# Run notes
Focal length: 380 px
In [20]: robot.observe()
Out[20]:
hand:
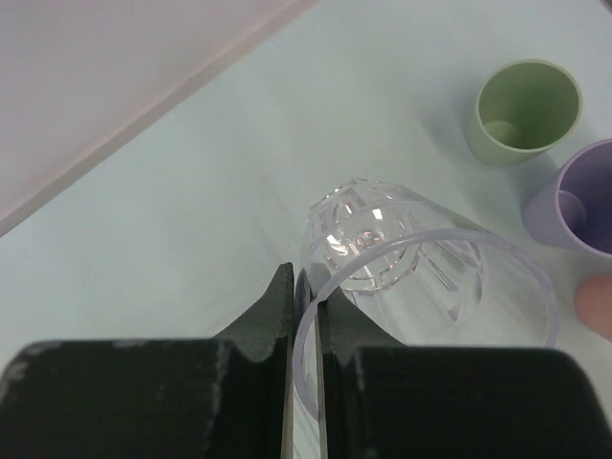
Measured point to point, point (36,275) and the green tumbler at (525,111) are 660 mm apart.
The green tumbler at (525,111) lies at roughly 351 mm from the camera.
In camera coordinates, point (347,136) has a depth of 435 mm.
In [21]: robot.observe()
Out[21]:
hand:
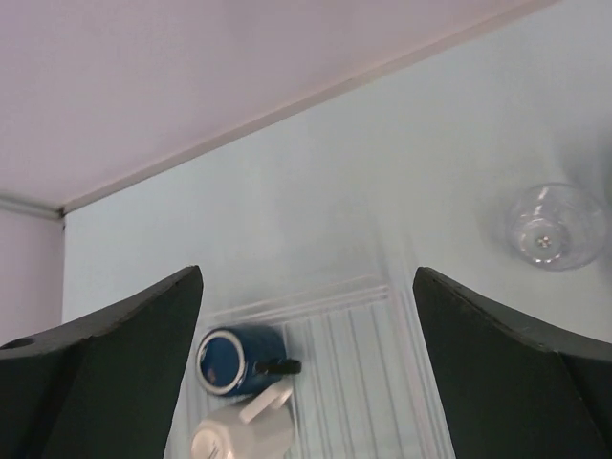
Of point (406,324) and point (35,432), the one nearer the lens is point (35,432).
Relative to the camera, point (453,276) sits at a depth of 448 mm.
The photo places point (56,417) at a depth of 66 mm.
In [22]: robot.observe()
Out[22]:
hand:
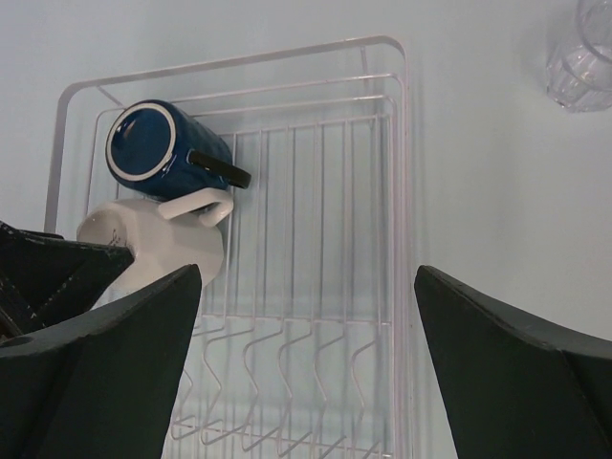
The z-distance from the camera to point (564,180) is 322 mm.
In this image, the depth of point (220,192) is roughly 338 mm.
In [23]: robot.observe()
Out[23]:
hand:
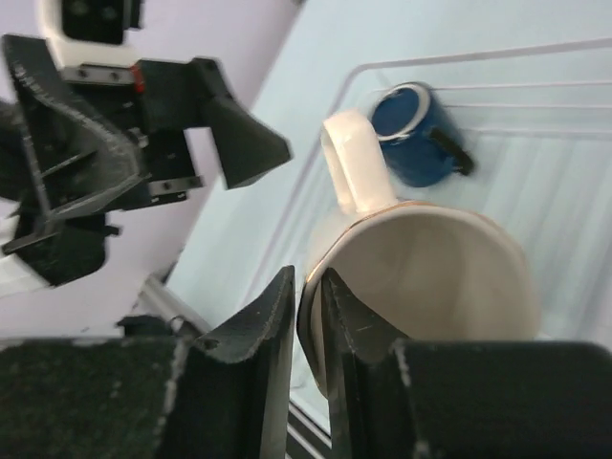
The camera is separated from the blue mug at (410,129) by 364 mm.
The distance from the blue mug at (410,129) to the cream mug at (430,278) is 234 mm.
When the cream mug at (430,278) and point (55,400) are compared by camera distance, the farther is the cream mug at (430,278).
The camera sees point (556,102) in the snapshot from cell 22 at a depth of 330 mm.
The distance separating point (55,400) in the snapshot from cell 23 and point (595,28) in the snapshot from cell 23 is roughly 527 mm.
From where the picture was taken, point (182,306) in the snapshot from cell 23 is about 691 mm away.
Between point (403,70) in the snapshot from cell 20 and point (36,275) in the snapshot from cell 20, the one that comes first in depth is point (403,70) in the snapshot from cell 20.
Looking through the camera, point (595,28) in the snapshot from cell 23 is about 386 mm away.
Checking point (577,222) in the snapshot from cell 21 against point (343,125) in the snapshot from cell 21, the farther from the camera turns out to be point (343,125) in the snapshot from cell 21.
